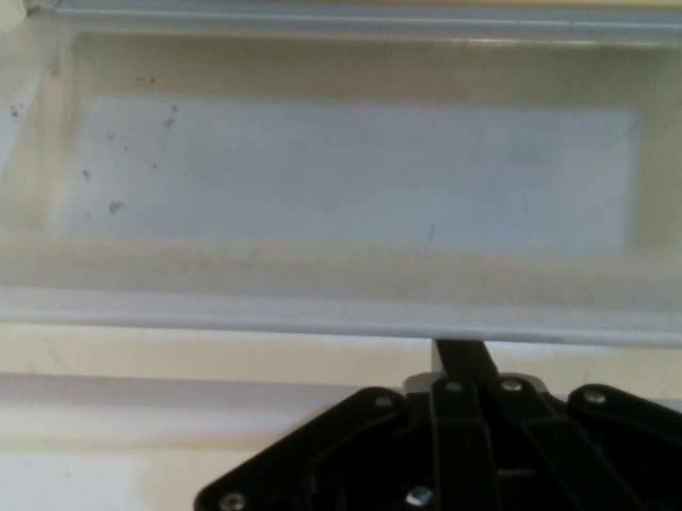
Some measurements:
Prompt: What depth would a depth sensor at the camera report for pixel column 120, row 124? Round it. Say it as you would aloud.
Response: Forty centimetres.

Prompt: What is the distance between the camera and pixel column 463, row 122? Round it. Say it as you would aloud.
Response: Thirty-nine centimetres.

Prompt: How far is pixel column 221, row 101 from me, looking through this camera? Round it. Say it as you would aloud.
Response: Forty centimetres.

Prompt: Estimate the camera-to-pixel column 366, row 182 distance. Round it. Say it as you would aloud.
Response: Thirty-nine centimetres.

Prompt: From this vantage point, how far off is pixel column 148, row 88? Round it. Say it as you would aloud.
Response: Forty-one centimetres.

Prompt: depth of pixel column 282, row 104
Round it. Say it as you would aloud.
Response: Forty centimetres.

